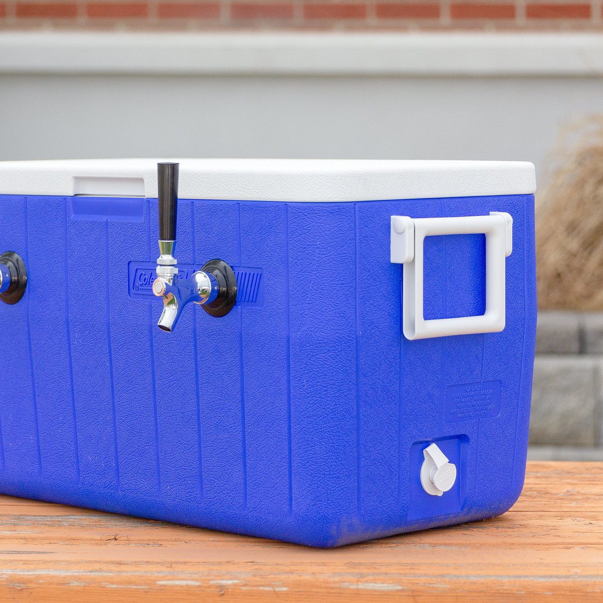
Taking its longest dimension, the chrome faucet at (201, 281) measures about 0.18 m.
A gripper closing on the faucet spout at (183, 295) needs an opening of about 0.03 m.
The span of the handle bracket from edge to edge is 0.14 m.
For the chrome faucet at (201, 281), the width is 0.08 m.
